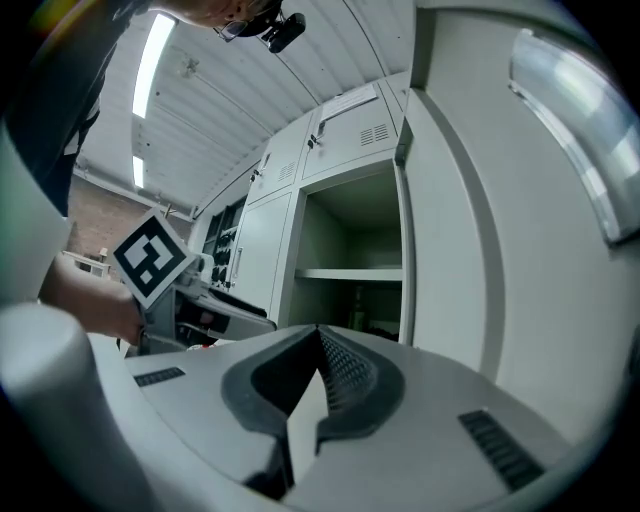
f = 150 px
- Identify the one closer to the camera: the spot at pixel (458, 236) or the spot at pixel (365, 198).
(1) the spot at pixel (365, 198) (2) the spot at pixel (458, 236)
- (2) the spot at pixel (458, 236)
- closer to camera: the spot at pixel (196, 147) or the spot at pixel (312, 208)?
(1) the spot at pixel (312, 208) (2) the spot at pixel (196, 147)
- (1) the spot at pixel (312, 208)
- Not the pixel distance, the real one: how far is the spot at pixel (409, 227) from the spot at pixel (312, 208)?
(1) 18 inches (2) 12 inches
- (2) 12 inches
